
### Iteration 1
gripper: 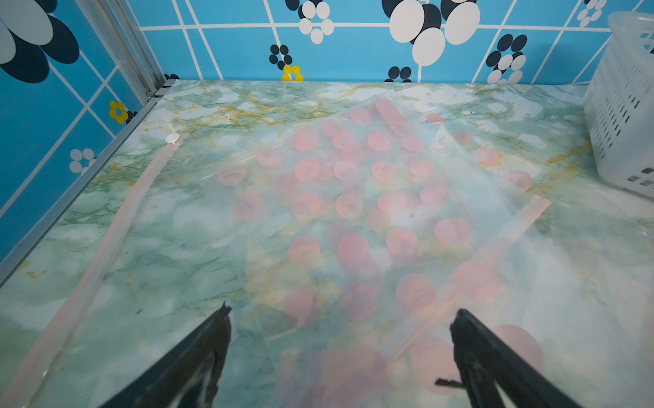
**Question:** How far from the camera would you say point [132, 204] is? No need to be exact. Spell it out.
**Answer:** nine inches

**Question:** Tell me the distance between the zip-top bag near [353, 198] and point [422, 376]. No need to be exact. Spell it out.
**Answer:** six inches

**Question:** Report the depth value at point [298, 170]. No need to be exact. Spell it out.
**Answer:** ten inches


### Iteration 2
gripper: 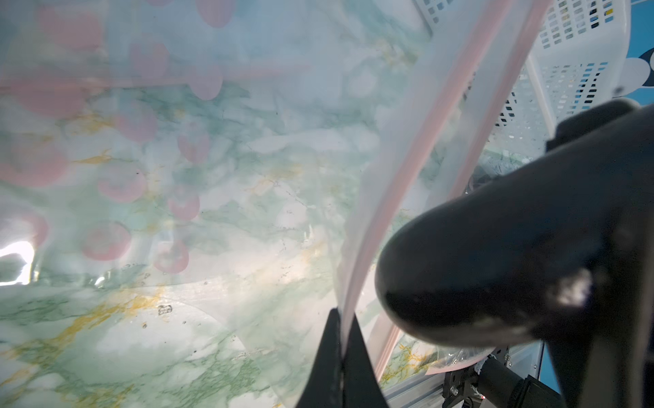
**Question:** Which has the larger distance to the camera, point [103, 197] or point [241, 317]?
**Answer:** point [241, 317]

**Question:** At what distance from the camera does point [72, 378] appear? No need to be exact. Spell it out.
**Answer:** six inches

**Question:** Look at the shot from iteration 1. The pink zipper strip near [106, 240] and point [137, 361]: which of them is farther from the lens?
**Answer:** the pink zipper strip near [106, 240]

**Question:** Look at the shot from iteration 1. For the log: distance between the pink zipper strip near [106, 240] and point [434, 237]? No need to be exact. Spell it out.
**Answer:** eleven inches

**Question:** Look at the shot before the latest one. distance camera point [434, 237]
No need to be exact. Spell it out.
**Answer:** eight inches

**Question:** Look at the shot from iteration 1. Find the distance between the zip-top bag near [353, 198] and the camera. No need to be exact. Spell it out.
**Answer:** nine inches

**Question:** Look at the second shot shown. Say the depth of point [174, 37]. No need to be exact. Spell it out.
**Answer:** seven inches

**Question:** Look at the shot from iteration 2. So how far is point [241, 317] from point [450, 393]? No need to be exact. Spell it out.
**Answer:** sixteen inches

